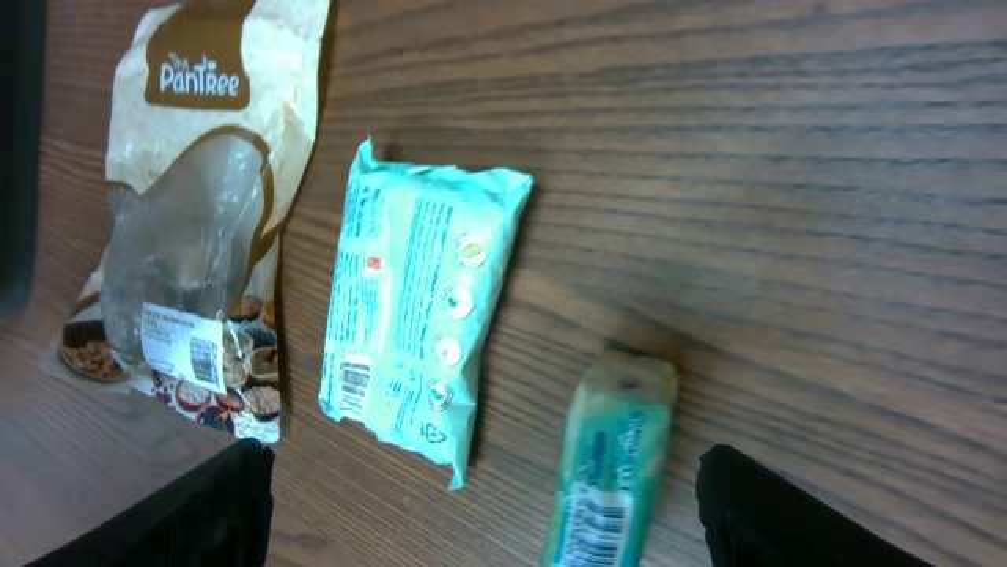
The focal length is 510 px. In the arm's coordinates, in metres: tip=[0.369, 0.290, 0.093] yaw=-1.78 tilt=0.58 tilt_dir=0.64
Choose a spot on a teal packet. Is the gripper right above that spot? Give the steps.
Teal packet: at (431, 214)
Spot straight below the gripper: (579, 401)
Gap right in the picture ≈ -0.066 m
Gap up in the picture ≈ 0.054 m
Picture right, in the arm's axes = (cos(yaw), sin(yaw)) = (cos(-1.78), sin(-1.78)) = (-0.208, -0.978)
Picture up, in the arm's axes = (-sin(yaw), cos(yaw)) = (0.978, -0.208)
Move = gap right × picture right + gap up × picture up = -0.066 × (-0.208, -0.978) + 0.054 × (0.978, -0.208) = (0.067, 0.053) m
Target = tip + move = (0.369, 0.290) + (0.067, 0.053) = (0.436, 0.343) m
Distance to move = √(0.067² + 0.053²) = 0.085 m
Lined up (within 0.02 m)? 0.085 ≥ 0.02, so no
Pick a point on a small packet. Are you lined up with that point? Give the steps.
Small packet: at (169, 331)
Spot straight below the gripper: (579, 401)
Gap right in the picture ≈ -0.215 m
Gap up in the picture ≈ -0.001 m
Picture right, in the arm's axes = (cos(yaw), sin(yaw)) = (cos(-1.78), sin(-1.78)) = (-0.208, -0.978)
Picture up, in the arm's axes = (-sin(yaw), cos(yaw)) = (0.978, -0.208)
Move = gap right × picture right + gap up × picture up = -0.215 × (-0.208, -0.978) + (-0.001) × (0.978, -0.208) = (0.044, 0.210) m
Target = tip + move = (0.369, 0.290) + (0.044, 0.210) = (0.413, 0.500) m
Distance to move = √(0.044² + 0.210²) = 0.215 m
Lined up (within 0.02 m)? 0.215 ≥ 0.02, so no
